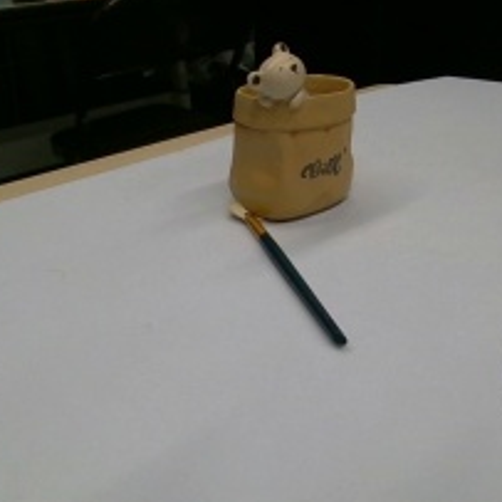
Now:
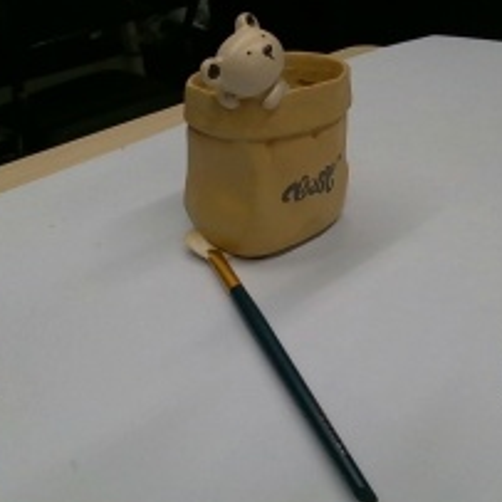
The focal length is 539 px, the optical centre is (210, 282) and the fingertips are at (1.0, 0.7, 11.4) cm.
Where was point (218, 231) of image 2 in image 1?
[253, 198]
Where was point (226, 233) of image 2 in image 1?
[258, 200]
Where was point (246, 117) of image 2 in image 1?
[277, 114]
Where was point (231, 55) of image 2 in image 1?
[268, 70]
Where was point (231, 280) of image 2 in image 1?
[260, 230]
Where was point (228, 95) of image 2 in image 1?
[265, 98]
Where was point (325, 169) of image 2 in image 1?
[333, 157]
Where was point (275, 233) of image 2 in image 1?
[295, 201]
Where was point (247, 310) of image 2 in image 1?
[272, 248]
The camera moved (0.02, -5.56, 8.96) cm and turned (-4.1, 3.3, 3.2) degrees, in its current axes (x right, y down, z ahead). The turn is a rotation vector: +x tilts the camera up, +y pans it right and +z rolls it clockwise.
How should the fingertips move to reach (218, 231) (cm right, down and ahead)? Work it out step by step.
In image 1: (253, 198)
Lens distortion: small
Corrected for the turn = (253, 198) rotated by (4.1, -3.3, -3.2) degrees = (216, 157)
Shift in y = 157 - 231 = -74 px
Pixels from centre = 157 - 282 = -125 px
Depth = (focal length × move down - pixels from centre × move ahead) / shift = (539 × (-5.56) - (-125) × 8.96) / (-74) = (-2996.84 - (-1120)) / (-74) = -1876.84 / (-74) = 25.4 cm
Right of the camera = (x - centre x) × depth / focal length = (218 - 210) × 25.4 / 539 = 0.4 cm
Down from the camera = (y - centre y) × depth / focal length = (231 - 282) × 25.4 / 539 = -2.4 cm
Offset = (right, down, depth) - fingertips = (0.4, -2.4, 25.4) - (1.0, 0.7, 11.4) = (-0.6, -3.1, 14.0) cm
Would closing now pinch that exact spot? no
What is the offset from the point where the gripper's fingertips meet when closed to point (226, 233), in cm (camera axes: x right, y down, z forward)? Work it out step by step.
In image 1: (258, 200)
Lens distortion: small
Corrected for the turn = (258, 200) rotated by (4.1, -3.3, -3.2) degrees = (222, 159)
Shift in y = 159 - 233 = -74 px
Pixels from centre = 159 - 282 = -123 px
Depth = (focal length × move down - pixels from centre × move ahead) / shift = (539 × (-5.56) - (-123) × 8.96) / (-74) = (-2996.84 - (-1102.08)) / (-74) = -1894.76 / (-74) = 25.6 cm
Right of the camera = (x - centre x) × depth / focal length = (226 - 210) × 25.6 / 539 = 0.8 cm
Down from the camera = (y - centre y) × depth / focal length = (233 - 282) × 25.6 / 539 = -2.3 cm
Offset = (right, down, depth) - fingertips = (0.8, -2.3, 25.6) - (1.0, 0.7, 11.4) = (-0.2, -3.0, 14.2) cm
Would closing now pinch that exact spot? no
